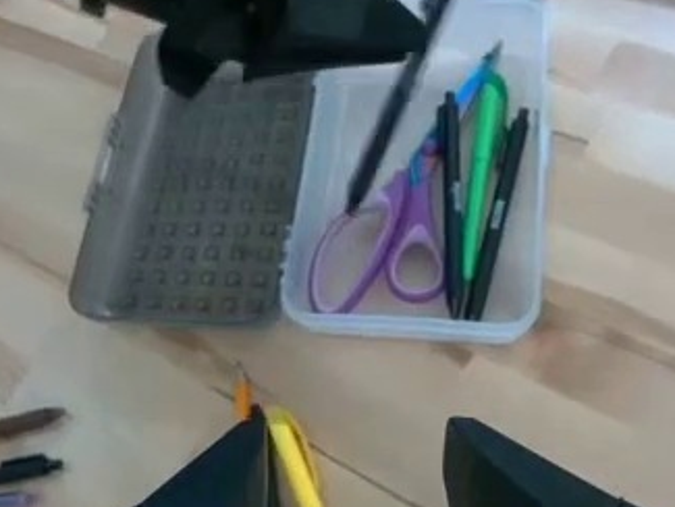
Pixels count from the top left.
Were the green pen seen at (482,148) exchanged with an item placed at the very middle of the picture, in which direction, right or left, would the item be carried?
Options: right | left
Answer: right
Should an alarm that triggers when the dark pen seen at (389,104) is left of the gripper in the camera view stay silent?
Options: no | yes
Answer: yes
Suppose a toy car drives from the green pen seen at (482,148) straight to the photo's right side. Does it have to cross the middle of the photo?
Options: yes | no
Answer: no
